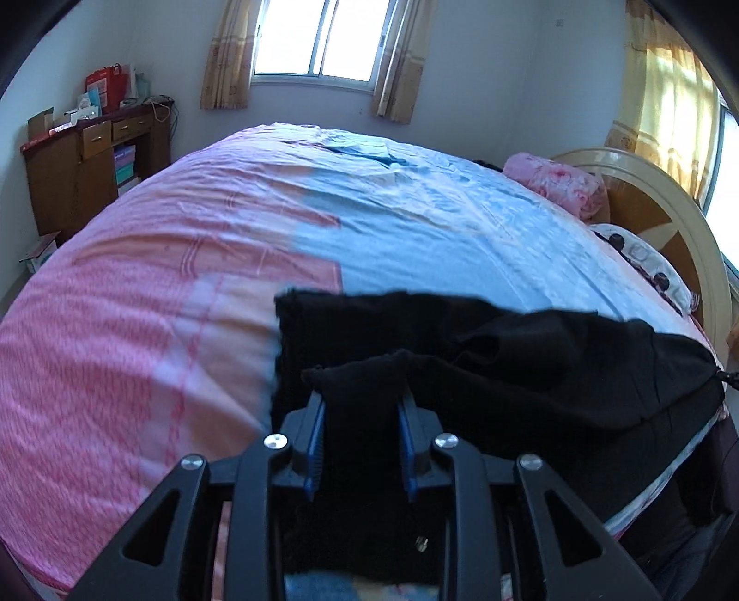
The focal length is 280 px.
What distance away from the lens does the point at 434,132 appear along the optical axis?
1.895 meters

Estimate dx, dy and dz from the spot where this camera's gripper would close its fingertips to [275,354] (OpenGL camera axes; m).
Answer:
(-0.054, 0.011, -0.041)

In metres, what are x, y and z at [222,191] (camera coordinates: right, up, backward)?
(-0.168, 0.151, -0.290)

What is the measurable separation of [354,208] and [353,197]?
0.033 meters

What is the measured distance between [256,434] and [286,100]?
7.583ft

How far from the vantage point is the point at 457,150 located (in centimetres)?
200.3

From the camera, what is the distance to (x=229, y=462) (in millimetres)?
70

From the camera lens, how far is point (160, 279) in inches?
7.01

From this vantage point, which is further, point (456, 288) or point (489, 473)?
point (456, 288)

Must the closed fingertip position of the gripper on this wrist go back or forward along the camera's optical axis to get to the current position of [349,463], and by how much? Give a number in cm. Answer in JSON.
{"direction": "back", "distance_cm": 3.3}

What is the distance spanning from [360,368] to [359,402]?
1.4cm

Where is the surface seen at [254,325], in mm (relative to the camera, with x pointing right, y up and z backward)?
(-71, -6, -180)

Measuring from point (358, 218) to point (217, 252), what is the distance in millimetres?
192

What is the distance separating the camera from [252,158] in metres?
0.399

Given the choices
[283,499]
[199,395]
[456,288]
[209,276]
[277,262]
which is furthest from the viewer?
[456,288]

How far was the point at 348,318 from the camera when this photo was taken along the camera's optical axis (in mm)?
166

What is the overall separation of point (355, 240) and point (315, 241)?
0.157ft

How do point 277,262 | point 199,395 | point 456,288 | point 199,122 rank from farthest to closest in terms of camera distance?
point 199,122
point 456,288
point 277,262
point 199,395

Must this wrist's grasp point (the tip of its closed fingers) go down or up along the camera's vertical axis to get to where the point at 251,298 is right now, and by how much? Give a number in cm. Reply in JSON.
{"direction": "up", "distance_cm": 4.8}

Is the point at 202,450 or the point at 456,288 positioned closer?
the point at 202,450

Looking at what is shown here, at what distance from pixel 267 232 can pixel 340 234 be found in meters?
0.082

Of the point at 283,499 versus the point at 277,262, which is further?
the point at 277,262

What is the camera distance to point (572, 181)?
1.010m

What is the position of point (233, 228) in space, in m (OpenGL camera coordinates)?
(-0.124, 0.085, -0.247)

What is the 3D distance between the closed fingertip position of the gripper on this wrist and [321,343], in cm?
3.9

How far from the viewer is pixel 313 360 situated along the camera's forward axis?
6.00 inches

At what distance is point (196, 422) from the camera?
0.415 ft
